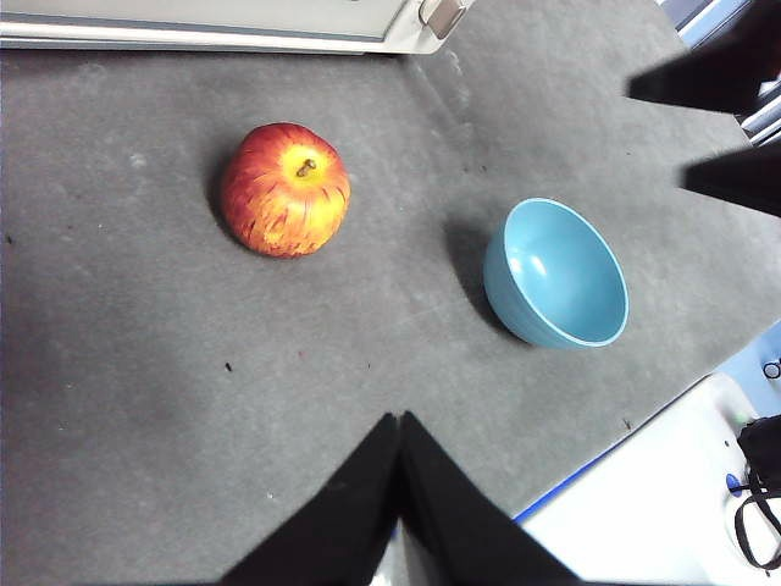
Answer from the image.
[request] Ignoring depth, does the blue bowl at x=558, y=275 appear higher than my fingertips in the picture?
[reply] Yes.
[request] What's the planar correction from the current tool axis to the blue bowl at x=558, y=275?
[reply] 13.4 cm right and 8.0 cm down.
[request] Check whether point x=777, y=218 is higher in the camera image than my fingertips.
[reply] Yes.
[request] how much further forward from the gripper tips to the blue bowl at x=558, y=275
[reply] About 34.4 cm.
